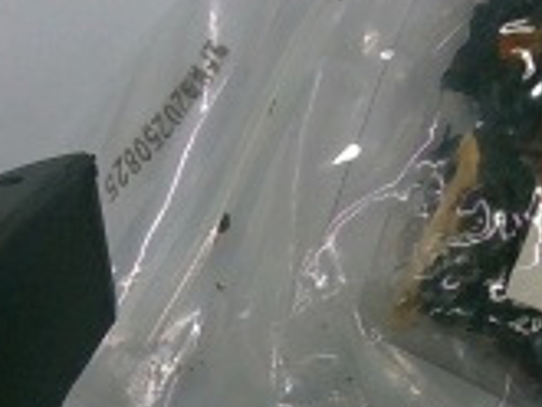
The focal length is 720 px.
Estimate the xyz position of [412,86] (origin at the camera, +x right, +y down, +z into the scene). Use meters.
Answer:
(0.027, -0.022, 0.134)

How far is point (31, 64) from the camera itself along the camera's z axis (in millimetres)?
138

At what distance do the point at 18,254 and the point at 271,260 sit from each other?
53 mm

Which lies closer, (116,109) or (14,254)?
(14,254)

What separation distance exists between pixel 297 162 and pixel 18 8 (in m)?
0.061

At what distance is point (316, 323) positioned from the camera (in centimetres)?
11.9

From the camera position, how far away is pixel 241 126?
13.3 cm

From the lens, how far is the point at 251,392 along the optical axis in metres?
0.118

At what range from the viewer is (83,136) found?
0.435ft

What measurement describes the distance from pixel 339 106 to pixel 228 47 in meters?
0.026

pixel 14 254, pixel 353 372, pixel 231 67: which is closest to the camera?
pixel 14 254

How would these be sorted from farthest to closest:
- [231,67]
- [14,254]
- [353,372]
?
[231,67]
[353,372]
[14,254]

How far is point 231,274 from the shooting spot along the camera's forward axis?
0.400 feet

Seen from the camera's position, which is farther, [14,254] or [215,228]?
[215,228]

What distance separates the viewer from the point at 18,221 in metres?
0.077

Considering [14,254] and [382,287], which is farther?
[382,287]

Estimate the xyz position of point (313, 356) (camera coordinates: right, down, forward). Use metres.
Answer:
(0.007, 0.025, 0.119)

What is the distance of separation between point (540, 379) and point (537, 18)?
0.075 metres

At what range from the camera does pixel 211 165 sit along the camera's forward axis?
0.129 metres

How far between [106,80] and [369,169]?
0.052 meters

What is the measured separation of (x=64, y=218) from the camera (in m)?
0.084

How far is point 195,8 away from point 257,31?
0.56 inches

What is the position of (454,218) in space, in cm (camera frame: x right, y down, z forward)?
(3.3, 0.3, 12.3)
